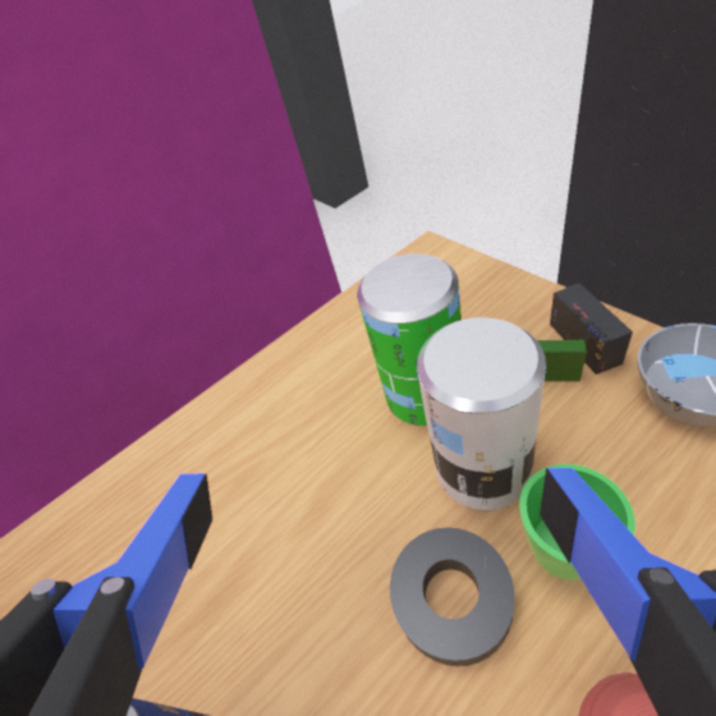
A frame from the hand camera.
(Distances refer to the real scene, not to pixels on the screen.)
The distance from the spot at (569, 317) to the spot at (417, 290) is 15.5 cm.
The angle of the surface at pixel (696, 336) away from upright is 18 deg.
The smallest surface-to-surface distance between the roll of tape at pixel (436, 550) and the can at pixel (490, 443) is 2.1 cm.
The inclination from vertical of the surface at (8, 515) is 0 deg.
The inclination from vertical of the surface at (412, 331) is 0 deg.
